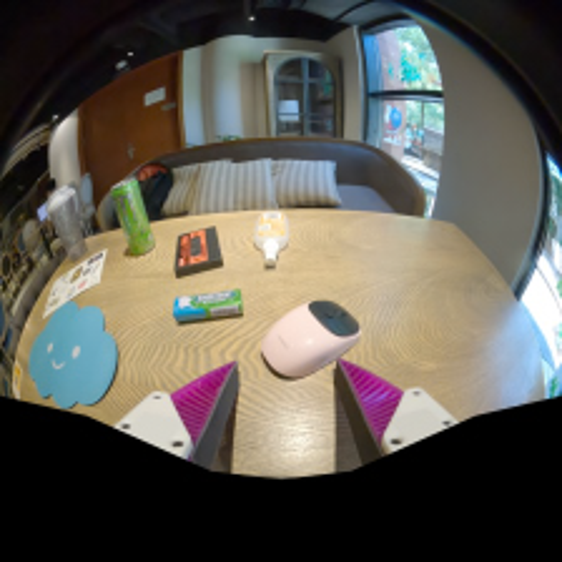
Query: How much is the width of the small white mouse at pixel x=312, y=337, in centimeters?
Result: 6.1 centimeters
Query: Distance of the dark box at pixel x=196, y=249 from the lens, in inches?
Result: 13.4 inches
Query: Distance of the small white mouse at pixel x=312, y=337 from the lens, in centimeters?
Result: 19.6 centimeters
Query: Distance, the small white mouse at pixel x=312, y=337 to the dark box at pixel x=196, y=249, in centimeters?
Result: 24.4 centimeters
